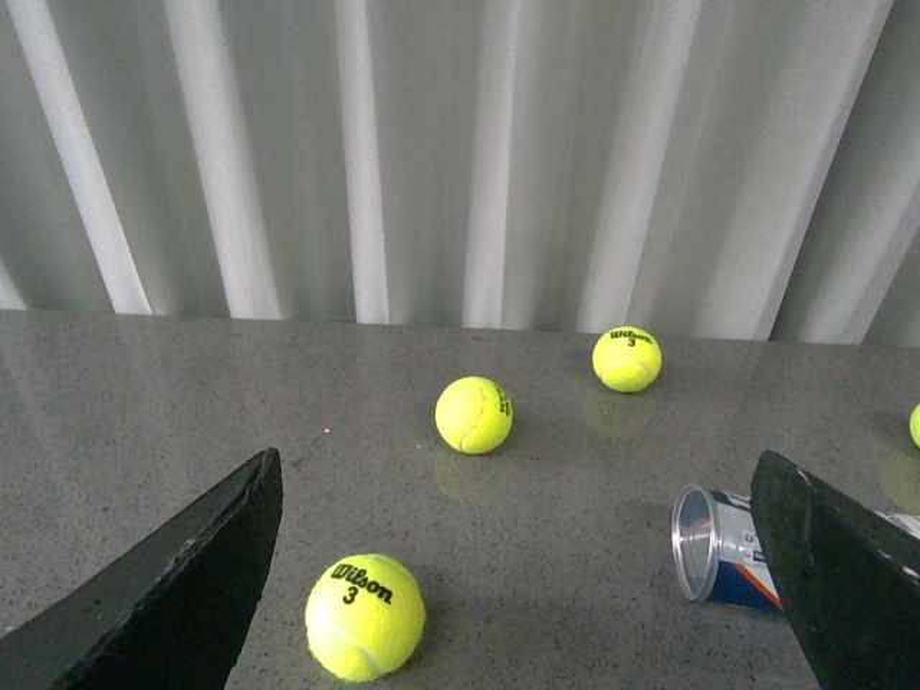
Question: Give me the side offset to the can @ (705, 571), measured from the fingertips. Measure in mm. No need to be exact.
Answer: Right 150 mm

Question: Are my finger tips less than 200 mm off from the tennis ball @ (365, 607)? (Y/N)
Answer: N

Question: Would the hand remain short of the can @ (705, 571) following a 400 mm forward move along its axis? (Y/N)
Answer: N

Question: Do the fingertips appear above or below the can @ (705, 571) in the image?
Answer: Above

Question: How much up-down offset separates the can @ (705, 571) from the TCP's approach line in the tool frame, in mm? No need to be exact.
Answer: Down 235 mm

